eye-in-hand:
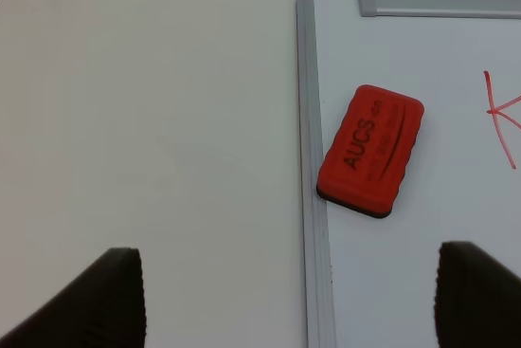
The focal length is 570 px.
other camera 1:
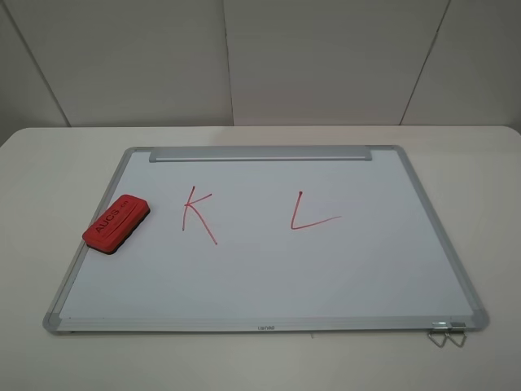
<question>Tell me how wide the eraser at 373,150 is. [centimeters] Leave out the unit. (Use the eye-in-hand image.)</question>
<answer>5.6</answer>
